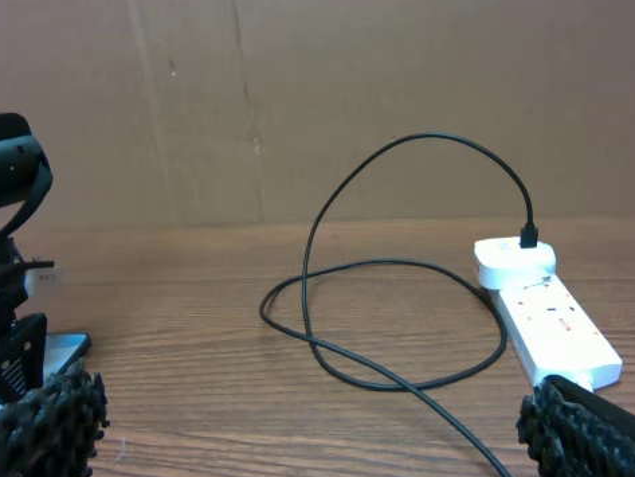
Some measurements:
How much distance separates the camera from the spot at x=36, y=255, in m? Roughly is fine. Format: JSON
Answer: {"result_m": 0.63}
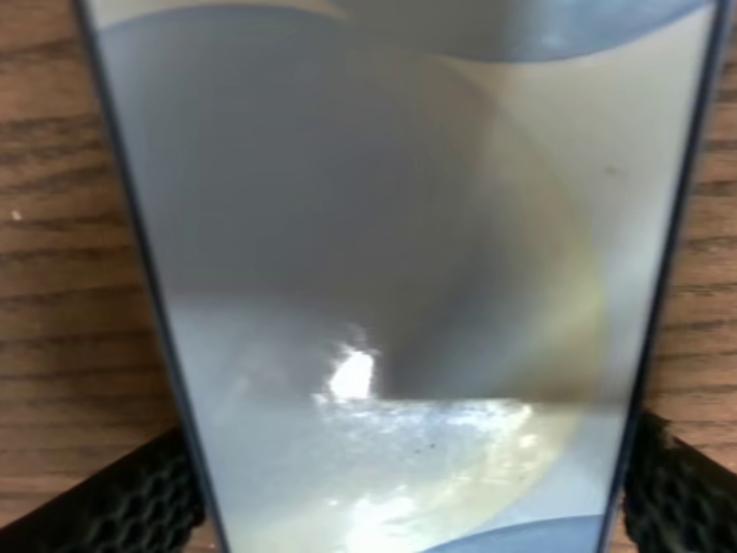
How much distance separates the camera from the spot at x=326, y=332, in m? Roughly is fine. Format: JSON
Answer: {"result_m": 0.08}
